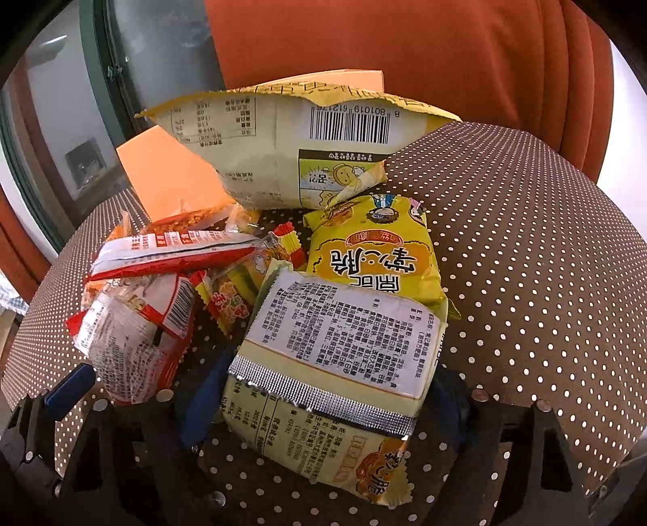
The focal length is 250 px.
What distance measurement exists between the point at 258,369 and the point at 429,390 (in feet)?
0.210

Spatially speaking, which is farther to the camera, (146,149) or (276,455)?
(146,149)

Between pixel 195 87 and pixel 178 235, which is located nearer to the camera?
pixel 178 235

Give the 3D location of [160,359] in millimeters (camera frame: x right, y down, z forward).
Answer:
(-77, 39, 97)

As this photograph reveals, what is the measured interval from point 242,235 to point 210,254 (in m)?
0.032

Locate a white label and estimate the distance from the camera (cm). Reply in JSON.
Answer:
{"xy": [340, 336], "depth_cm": 8.7}

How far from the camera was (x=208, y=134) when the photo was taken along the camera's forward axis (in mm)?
98

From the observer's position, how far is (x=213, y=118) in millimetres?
92

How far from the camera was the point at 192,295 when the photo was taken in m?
0.120

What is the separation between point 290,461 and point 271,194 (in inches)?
5.30

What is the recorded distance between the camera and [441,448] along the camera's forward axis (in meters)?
0.079

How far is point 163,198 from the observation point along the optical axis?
0.754ft

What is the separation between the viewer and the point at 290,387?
80 millimetres

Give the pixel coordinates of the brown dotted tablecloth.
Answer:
(546, 263)

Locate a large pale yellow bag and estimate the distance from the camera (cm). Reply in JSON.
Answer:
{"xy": [282, 150], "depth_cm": 10.8}

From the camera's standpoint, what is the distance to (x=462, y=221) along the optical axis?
176mm

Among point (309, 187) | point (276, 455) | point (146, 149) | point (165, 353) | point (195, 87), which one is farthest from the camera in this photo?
point (195, 87)

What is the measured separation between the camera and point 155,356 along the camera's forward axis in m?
0.093

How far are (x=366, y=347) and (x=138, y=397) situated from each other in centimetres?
10.5

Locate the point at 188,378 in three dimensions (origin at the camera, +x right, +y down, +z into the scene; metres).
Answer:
(-0.048, 0.037, 0.075)
